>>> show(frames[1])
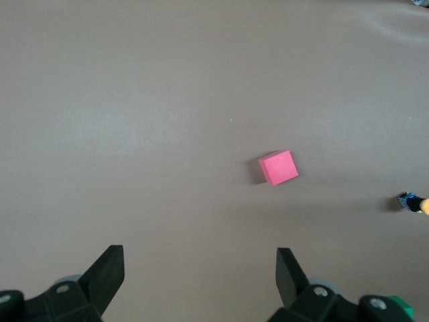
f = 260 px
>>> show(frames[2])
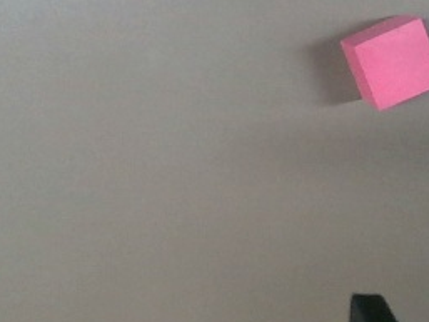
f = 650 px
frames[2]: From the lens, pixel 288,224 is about 63.1 cm away.
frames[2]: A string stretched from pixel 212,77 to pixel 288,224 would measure 15.9 cm.
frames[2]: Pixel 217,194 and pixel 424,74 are 21.9 cm apart.
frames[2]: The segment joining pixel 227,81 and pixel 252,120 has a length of 4.4 cm.
